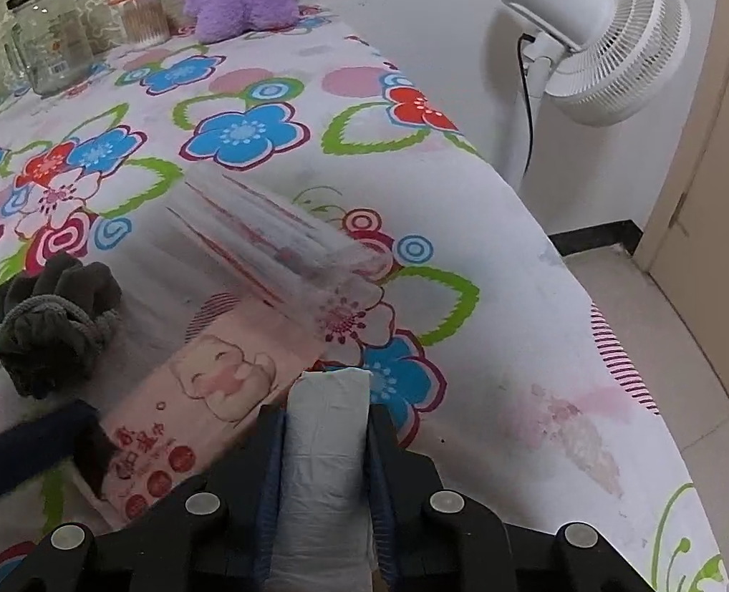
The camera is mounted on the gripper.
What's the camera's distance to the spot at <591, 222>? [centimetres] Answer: 109.0 cm
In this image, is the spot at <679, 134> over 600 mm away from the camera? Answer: yes
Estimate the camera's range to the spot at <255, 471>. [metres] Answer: 0.086 m
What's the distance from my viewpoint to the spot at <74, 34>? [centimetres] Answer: 36.0 cm
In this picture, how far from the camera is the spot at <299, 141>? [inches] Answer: 9.5 in
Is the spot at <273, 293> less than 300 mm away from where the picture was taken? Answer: yes
